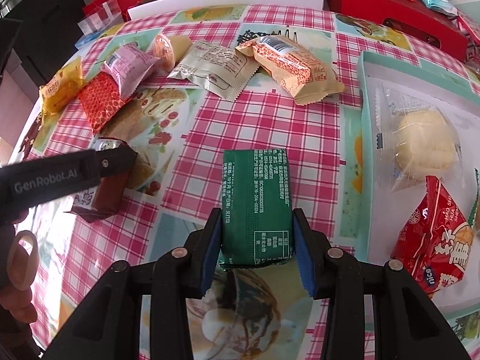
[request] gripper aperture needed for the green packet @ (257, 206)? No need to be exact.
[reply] 0.04 meters.
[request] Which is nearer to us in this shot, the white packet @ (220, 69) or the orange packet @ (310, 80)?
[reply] The orange packet.
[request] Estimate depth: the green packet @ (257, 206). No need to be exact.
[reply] 0.11 meters.
